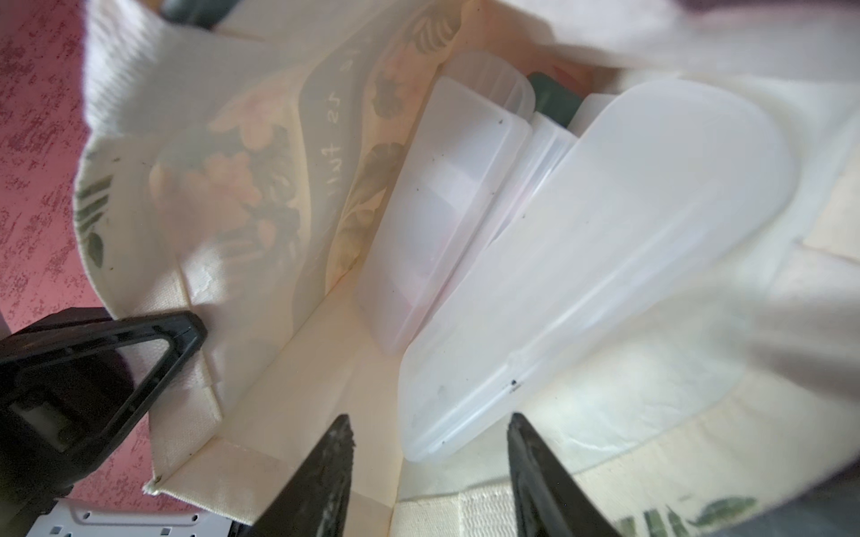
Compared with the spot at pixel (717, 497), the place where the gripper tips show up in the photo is higher.
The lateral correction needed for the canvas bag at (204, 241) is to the left.
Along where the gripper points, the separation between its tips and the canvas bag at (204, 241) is 7.6 centimeters.
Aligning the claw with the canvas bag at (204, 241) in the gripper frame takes 11.2 centimeters to the left and 2.9 centimeters up.
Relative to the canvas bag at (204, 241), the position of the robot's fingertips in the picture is lower.
